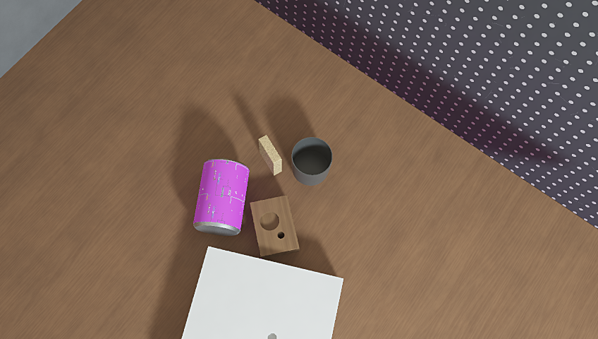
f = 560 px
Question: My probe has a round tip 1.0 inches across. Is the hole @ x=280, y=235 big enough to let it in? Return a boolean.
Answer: False

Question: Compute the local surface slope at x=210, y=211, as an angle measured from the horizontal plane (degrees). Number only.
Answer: 13

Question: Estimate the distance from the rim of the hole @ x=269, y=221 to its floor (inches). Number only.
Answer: 0.3

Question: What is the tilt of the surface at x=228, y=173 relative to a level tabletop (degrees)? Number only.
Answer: 14

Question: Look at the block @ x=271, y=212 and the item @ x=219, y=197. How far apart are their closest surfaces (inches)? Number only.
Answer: 0.3

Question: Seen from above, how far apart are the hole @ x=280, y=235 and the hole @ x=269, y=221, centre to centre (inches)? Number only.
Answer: 1.1

